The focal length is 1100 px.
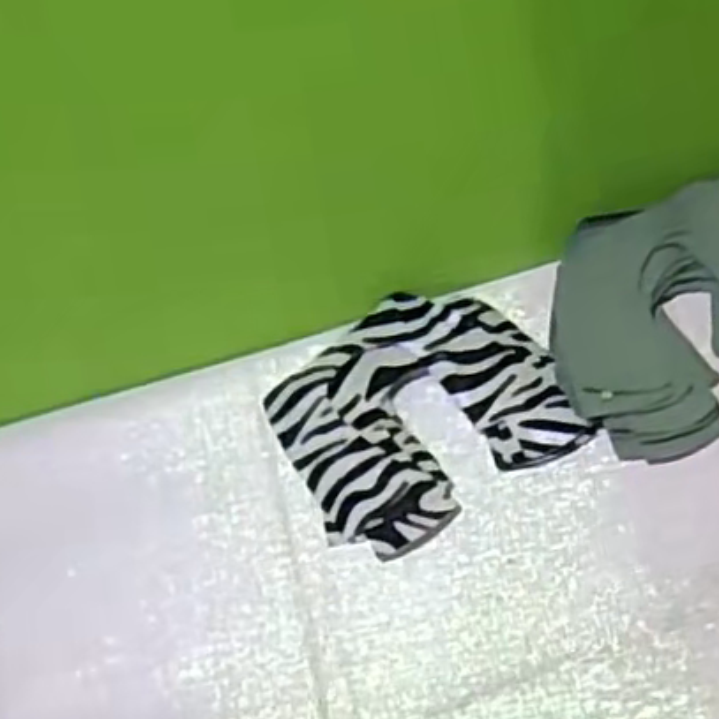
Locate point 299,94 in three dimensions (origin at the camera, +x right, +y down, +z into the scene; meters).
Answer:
(-0.036, -0.166, 0.709)

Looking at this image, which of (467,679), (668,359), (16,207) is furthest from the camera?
(16,207)

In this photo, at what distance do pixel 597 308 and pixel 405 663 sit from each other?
24.0 centimetres

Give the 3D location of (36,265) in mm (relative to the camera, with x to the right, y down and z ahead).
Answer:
(-194, -56, 708)

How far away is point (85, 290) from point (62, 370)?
54mm

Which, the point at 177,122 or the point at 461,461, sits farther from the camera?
the point at 177,122

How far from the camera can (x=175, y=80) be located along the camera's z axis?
0.703m

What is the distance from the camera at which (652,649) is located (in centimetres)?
55.0

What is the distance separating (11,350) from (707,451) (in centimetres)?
43.0

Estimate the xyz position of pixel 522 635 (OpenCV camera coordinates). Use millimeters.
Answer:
(86, 146, 572)

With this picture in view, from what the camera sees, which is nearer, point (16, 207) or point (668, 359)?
point (668, 359)

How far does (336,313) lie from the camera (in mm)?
737

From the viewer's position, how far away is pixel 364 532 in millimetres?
626

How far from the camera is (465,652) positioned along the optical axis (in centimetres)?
57.3

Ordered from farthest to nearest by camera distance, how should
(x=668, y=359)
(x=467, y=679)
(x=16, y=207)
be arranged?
(x=16, y=207), (x=668, y=359), (x=467, y=679)

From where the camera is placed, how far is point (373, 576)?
2.002 feet

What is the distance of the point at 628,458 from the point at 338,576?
177 millimetres

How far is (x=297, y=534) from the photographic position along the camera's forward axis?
0.638 meters

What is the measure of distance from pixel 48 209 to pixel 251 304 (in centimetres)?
13.3

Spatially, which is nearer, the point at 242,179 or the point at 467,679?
the point at 467,679

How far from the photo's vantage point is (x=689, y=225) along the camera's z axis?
663 mm

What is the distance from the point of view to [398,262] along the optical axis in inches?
28.95
